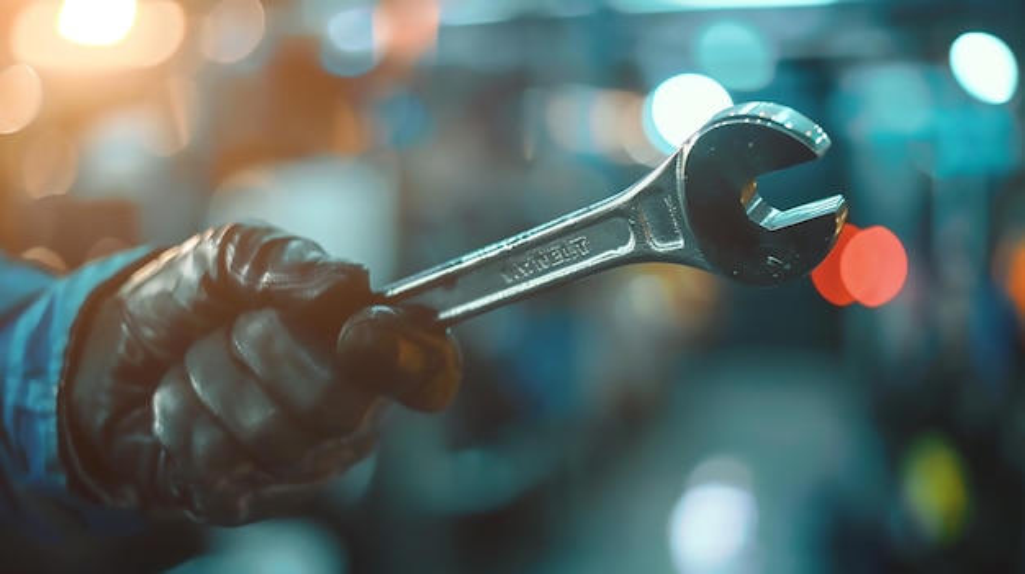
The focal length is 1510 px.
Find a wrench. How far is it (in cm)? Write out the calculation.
Position in the image: (660, 223)
Edges: (392, 301), (827, 147)
Span in pixels = √((827 - 392)² + (301 - 147)²) = 461 px
True span ≈ 15.2 cm
Distance from the camera = focal length · true span / span in pixels = 1510 · 15.2 / 461 = 49.8 cm
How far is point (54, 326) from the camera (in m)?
0.634
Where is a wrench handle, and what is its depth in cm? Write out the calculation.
Position in the image: (523, 262)
Edges: (392, 301), (631, 226)
Span in pixels = √((631 - 392)² + (301 - 226)²) = 250 px
True span ≈ 8.5 cm
Distance from the camera = focal length · true span / span in pixels = 1510 · 8.5 / 250 = 51.3 cm
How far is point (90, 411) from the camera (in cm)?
61.9
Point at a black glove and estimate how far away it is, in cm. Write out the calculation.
Position in the image: (238, 378)
Edges: (61, 424), (441, 329)
Span in pixels = √((441 - 61)² + (424 - 329)²) = 392 px
True span ≈ 15.1 cm
Distance from the camera = focal length · true span / span in pixels = 1510 · 15.1 / 392 = 58.2 cm
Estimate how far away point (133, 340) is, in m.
0.603
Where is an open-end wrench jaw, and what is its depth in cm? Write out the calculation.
Position in the image: (739, 201)
Edges: (732, 108), (776, 283)
Span in pixels = √((776 - 732)² + (283 - 108)²) = 180 px
True span ≈ 5.9 cm
Distance from the camera = focal length · true span / span in pixels = 1510 · 5.9 / 180 = 49.5 cm
